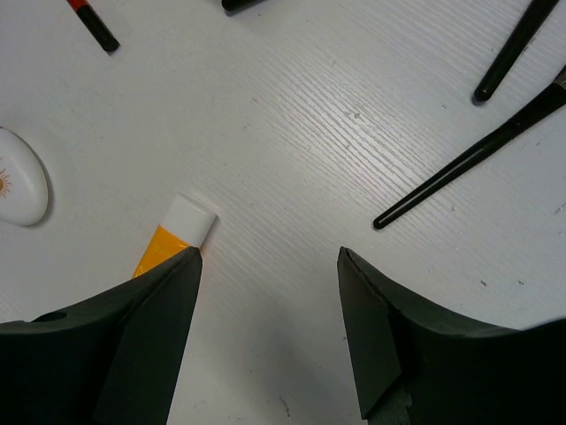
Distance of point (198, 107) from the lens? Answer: 10.4 inches
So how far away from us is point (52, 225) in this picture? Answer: 11.4 inches
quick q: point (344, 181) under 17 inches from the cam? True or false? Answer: True
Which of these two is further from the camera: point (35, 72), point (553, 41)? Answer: Point (35, 72)
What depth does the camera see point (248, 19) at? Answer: 10.1 inches
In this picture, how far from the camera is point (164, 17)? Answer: 10.7 inches
